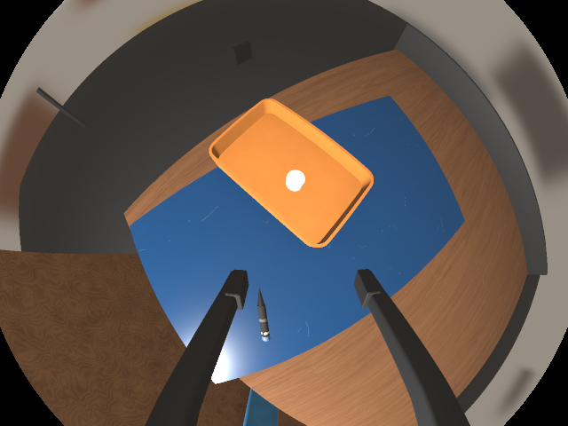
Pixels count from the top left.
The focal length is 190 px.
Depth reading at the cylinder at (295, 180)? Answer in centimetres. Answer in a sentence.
That's 30.1 cm.
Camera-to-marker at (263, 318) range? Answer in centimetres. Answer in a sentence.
I'd say 27.5 cm.
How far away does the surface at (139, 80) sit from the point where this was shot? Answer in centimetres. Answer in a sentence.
I'd say 138.2 cm.
